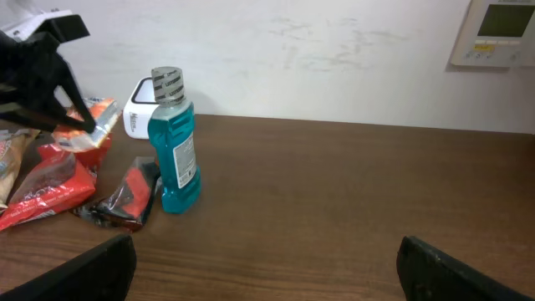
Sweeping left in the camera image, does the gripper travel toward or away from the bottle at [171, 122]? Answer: Toward
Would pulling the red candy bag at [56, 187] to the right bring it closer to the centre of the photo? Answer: Yes
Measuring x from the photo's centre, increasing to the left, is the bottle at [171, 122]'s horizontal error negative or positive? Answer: Positive
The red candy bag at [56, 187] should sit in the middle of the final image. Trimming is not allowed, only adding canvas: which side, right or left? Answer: Left
